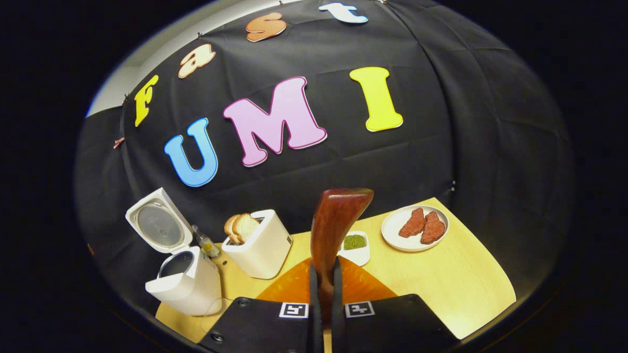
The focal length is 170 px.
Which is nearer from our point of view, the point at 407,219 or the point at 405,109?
the point at 407,219

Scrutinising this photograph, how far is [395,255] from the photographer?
1.140 feet

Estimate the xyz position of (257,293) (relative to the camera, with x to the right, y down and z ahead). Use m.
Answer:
(-0.172, 0.381, 0.356)

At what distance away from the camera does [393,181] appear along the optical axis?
628mm

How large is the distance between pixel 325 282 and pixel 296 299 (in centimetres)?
3.5

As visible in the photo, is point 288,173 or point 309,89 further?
point 288,173

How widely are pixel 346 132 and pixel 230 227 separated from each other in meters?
0.517

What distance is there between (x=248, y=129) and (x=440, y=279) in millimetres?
791

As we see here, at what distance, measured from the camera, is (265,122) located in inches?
23.03

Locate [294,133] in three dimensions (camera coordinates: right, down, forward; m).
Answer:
(-0.070, -0.178, 0.593)

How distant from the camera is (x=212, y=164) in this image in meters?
0.647

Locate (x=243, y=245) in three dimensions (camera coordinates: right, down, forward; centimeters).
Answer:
(-18.5, 20.0, 37.7)

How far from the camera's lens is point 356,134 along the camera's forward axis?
0.580 m

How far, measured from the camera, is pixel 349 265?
0.371ft

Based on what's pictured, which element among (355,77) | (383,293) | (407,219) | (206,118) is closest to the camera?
(383,293)

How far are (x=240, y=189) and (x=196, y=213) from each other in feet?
1.214

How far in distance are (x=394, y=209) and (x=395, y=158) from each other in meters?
0.257

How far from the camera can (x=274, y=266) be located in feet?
1.376

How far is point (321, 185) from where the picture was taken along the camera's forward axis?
653mm

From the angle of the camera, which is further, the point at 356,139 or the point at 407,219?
the point at 356,139

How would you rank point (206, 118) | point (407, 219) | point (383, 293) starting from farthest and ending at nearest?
point (206, 118) → point (407, 219) → point (383, 293)

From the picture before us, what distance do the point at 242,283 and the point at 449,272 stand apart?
1.926 feet

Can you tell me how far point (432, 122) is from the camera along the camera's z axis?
1.755 ft
